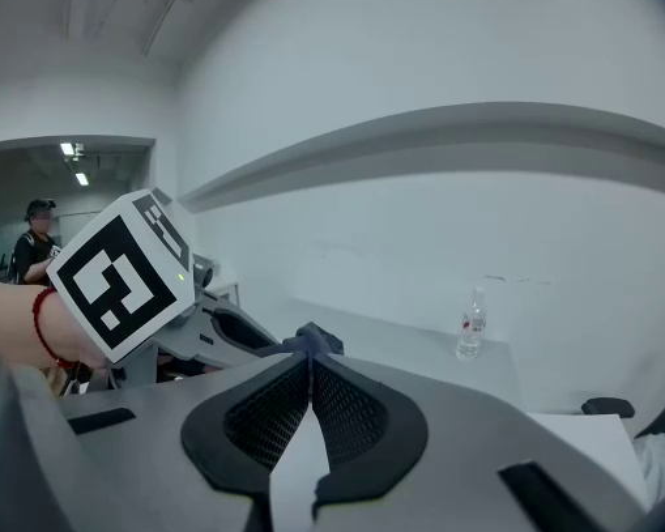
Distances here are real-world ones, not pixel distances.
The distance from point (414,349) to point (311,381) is 633 mm.
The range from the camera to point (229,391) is 61 mm.
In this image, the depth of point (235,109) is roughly 831 mm.
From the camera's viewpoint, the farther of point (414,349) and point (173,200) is point (173,200).
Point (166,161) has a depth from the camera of 1324 mm.
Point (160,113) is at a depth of 1176 mm.
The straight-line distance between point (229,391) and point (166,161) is 2202 mm.
